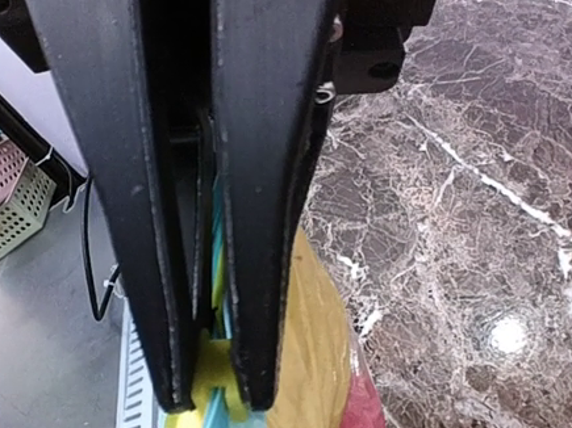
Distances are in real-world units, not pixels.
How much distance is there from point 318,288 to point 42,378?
1.350ft

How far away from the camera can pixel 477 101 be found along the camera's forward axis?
0.346 m

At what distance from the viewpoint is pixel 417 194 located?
317 mm

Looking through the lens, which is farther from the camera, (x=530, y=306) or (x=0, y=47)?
(x=0, y=47)

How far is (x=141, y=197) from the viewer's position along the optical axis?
59 millimetres

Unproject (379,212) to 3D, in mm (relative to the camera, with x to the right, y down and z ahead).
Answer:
(68, -2, 324)

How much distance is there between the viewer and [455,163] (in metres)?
0.316

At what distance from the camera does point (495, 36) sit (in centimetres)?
39.2

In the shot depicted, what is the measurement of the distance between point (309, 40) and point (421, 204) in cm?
26.9

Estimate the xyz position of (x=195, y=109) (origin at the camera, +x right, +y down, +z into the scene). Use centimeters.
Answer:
(-2.1, -2.4, 10.0)

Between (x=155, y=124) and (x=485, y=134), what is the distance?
1.029 ft

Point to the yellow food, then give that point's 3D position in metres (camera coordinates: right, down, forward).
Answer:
(293,385), at (0.002, 0.032, 0.081)

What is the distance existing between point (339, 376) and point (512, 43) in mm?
392

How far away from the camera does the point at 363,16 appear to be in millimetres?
97

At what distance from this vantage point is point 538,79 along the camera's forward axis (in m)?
0.325

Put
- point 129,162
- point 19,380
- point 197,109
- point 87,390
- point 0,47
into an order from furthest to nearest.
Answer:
point 0,47, point 19,380, point 87,390, point 197,109, point 129,162

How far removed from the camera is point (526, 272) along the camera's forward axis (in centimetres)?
23.4

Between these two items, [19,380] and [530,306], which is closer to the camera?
[530,306]
